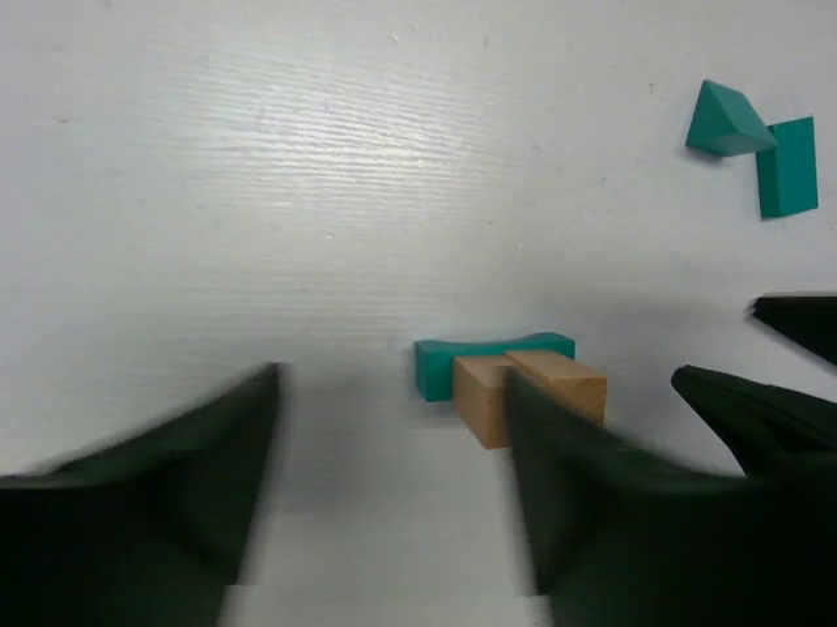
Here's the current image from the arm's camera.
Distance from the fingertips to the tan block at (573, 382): 83 mm.
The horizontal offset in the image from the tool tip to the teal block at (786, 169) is 206 mm right.
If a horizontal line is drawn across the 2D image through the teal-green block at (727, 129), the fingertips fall below it.
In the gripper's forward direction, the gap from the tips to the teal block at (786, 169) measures 153 mm.
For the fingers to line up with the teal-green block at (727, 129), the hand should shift 158 mm right.
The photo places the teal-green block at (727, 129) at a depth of 245 mm.
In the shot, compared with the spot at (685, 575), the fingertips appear higher.
